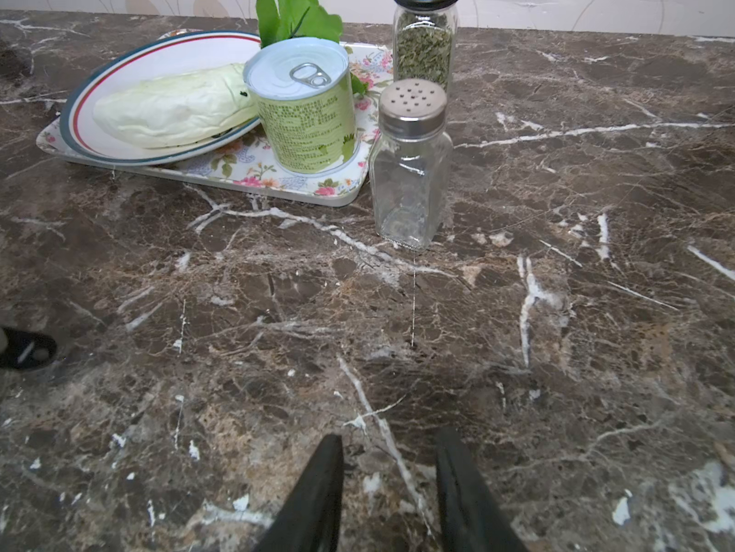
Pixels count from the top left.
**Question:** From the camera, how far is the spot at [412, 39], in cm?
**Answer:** 20.3 cm.

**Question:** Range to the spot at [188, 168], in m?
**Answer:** 0.271 m.

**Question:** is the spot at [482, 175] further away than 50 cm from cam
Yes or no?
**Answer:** No.

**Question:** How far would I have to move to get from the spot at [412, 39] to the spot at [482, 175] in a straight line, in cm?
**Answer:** 10.3 cm.

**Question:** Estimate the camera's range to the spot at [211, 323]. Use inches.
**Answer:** 7.9 in.

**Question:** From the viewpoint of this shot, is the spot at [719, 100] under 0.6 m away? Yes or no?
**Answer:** Yes.

